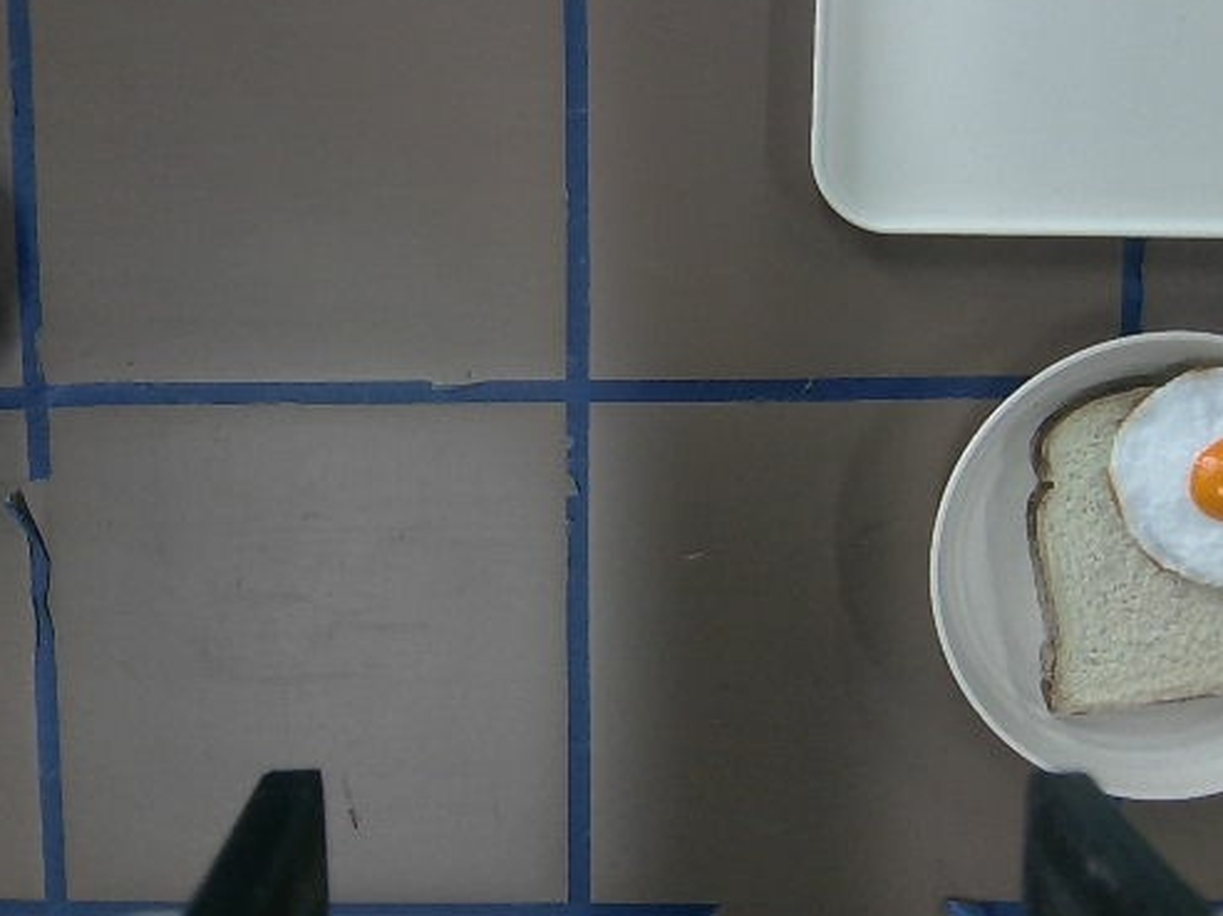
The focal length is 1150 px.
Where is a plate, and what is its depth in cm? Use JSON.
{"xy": [1211, 743], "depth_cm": 49.5}
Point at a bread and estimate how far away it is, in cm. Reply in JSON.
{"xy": [1134, 631], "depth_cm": 48.7}
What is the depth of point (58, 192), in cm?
49.9
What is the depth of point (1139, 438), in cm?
47.8
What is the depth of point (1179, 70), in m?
0.487
